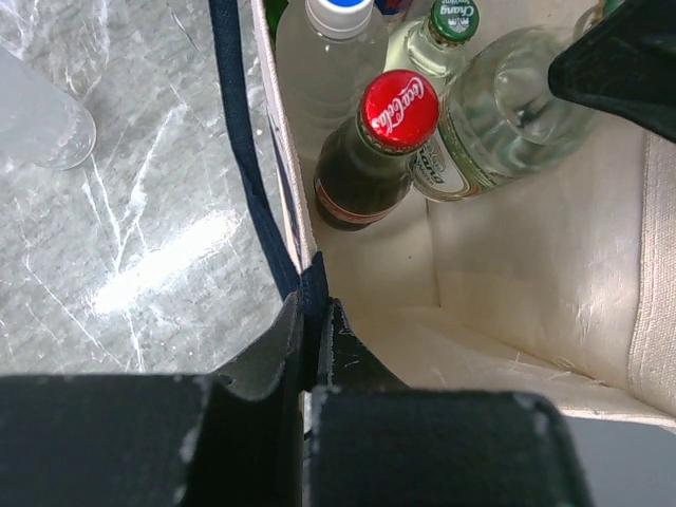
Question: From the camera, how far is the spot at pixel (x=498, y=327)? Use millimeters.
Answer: Depth: 280 millimeters.

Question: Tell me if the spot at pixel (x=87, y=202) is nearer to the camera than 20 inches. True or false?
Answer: True.

